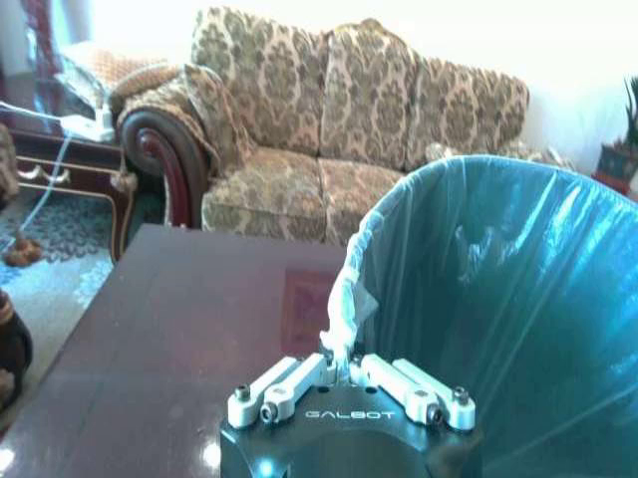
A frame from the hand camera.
Depth estimate for the spot at pixel (564, 68), please. Reply in plain English.
In camera coordinates, the spot at pixel (564, 68) has a depth of 2.27 metres.
Depth estimate for the spot at pixel (29, 203), please. Reply in plain English.
In camera coordinates, the spot at pixel (29, 203) has a depth of 1.50 metres.
Depth estimate for the spot at pixel (615, 91), please. Reply in plain English.
In camera coordinates, the spot at pixel (615, 91) has a depth of 2.36 metres.
Depth estimate for the spot at pixel (595, 25), please. Reply in plain English.
In camera coordinates, the spot at pixel (595, 25) has a depth of 2.19 metres.
Depth estimate for the spot at pixel (416, 63), please. Reply in plain English.
In camera coordinates, the spot at pixel (416, 63) has a depth of 1.93 metres.
Depth estimate for the spot at pixel (179, 45), please. Reply in plain English.
In camera coordinates, the spot at pixel (179, 45) has a depth of 1.99 metres.
Measure how far the spot at pixel (416, 63) and the spot at pixel (29, 203) are from each other. Reply in plain English.
As the crow flies, the spot at pixel (416, 63) to the spot at pixel (29, 203) is 2.08 metres.
